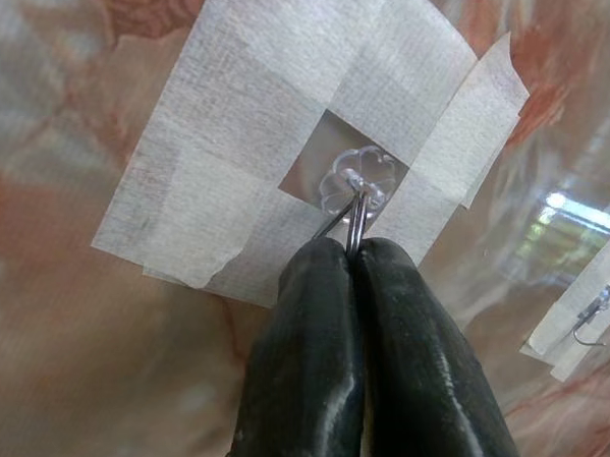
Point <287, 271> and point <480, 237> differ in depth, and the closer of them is point <287, 271>.
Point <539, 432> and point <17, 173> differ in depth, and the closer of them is point <17, 173>.
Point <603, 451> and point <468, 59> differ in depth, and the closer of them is point <468, 59>.
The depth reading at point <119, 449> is 11.9 centimetres.
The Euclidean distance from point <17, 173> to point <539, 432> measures 36.6 centimetres.
